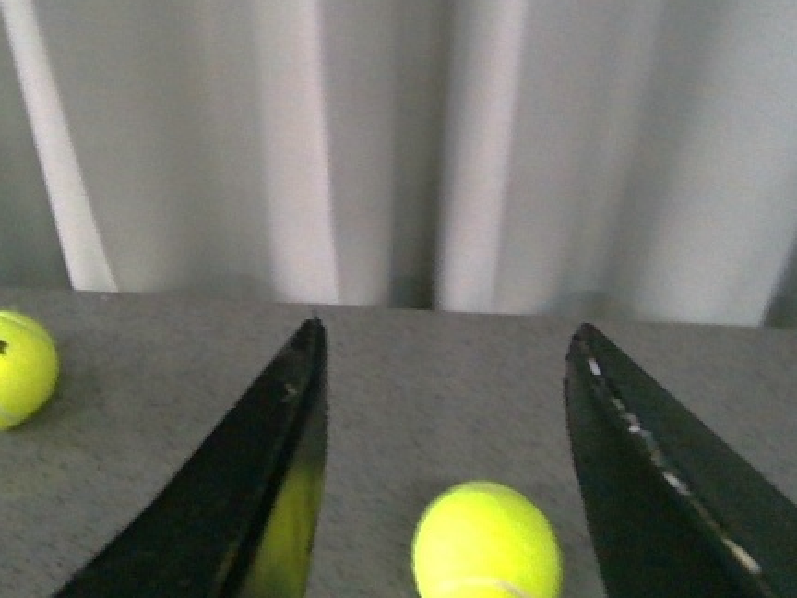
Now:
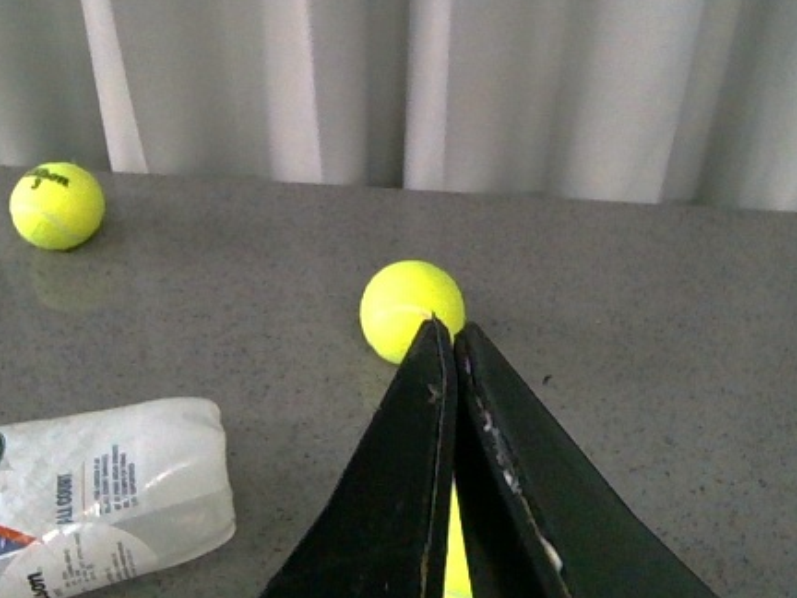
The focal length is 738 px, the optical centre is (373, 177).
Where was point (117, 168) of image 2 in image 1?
[78, 286]
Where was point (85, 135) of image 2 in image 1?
[37, 242]
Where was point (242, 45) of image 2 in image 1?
[236, 140]
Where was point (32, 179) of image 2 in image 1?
out of view
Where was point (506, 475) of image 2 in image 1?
on the gripper
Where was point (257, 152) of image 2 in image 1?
[255, 264]
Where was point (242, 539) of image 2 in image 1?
out of view
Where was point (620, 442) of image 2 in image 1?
out of view
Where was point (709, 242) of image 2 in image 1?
out of view
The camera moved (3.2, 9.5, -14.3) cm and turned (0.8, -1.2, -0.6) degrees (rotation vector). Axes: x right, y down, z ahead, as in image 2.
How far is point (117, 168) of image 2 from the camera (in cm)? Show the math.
In image 1: (78, 286)
Lens distortion: small
Without the rotation = (78, 286) rotated by (-0.8, 1.2, 0.6) degrees = (94, 293)
Shift in y = 293 - 168 = 125 px
Pixels from centre = 293 - 177 = 116 px
Depth = (focal length * move down - pixels from centre * move ahead) / shift = (738 * 9.5 - 116 * (-14.3)) / 125 = (7011 - (-1658.8)) / 125 = 8669.8 / 125 = 69.4 cm
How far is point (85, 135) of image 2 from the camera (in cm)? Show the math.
In image 1: (37, 242)
Lens distortion: small
Without the rotation = (37, 242) rotated by (-0.8, 1.2, 0.6) degrees = (54, 248)
Shift in y = 248 - 135 = 113 px
Pixels from centre = 248 - 177 = 71 px
Depth = (focal length * move down - pixels from centre * move ahead) / shift = (738 * 9.5 - 71 * (-14.3)) / 113 = (7011 - (-1015.3)) / 113 = 8026.3 / 113 = 71.0 cm
